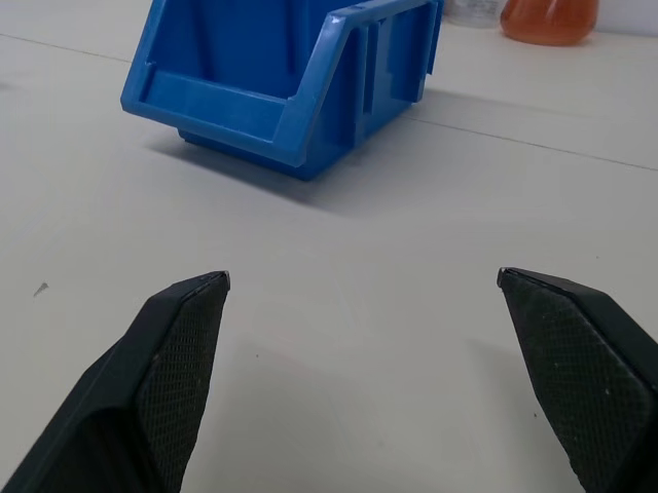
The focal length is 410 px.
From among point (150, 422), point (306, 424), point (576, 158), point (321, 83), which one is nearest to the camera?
point (150, 422)

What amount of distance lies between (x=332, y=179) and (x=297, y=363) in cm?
12.0

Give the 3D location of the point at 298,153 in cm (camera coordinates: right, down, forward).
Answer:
(-1.1, -4.0, 17.8)

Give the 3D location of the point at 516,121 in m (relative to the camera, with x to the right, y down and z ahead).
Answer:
(0.133, -0.086, 0.280)

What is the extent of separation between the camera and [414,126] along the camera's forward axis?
0.895ft

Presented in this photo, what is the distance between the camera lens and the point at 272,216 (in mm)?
194

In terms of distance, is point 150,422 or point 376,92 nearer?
point 150,422

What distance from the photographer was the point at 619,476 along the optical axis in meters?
0.061

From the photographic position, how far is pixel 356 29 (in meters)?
0.186

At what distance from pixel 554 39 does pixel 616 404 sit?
50.9 cm

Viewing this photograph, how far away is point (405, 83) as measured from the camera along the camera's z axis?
272mm

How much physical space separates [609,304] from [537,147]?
0.688 ft

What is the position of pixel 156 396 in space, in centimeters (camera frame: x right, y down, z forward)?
(-2.6, 2.3, 6.2)

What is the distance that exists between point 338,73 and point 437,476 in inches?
6.68

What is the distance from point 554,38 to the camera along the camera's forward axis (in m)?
0.447

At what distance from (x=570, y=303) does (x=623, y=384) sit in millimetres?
17

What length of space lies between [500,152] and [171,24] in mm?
201

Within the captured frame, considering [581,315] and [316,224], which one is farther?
[316,224]

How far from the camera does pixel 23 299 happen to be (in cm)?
15.1

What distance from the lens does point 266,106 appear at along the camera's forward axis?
18.6 cm

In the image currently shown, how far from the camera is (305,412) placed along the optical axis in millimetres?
111

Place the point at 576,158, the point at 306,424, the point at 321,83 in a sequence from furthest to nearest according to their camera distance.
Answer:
the point at 576,158 → the point at 321,83 → the point at 306,424

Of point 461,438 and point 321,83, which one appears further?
point 321,83
